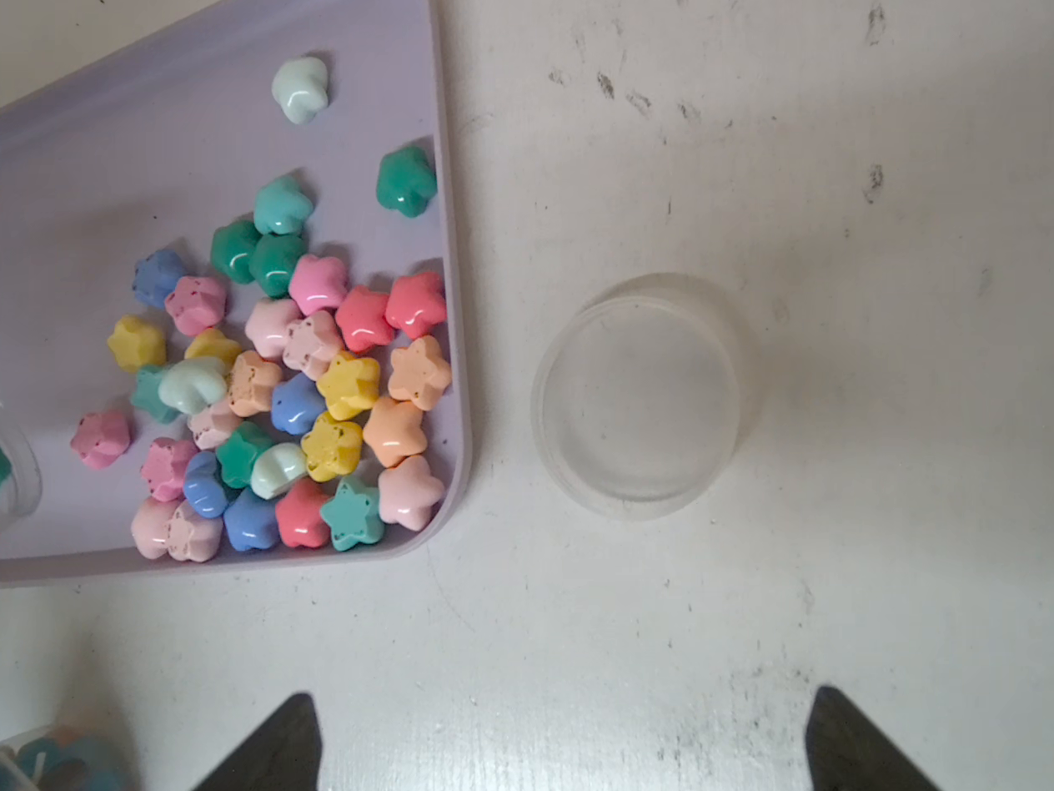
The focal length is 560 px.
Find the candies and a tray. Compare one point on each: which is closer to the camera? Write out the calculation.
Candies: pixel (290, 387), depth: about 21.4 cm
Tray: pixel (20, 204), depth: about 29.7 cm
Comparison: 21.4 < 29.7
Closer: candies
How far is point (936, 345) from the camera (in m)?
0.158
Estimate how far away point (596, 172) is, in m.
0.195
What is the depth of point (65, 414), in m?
0.273
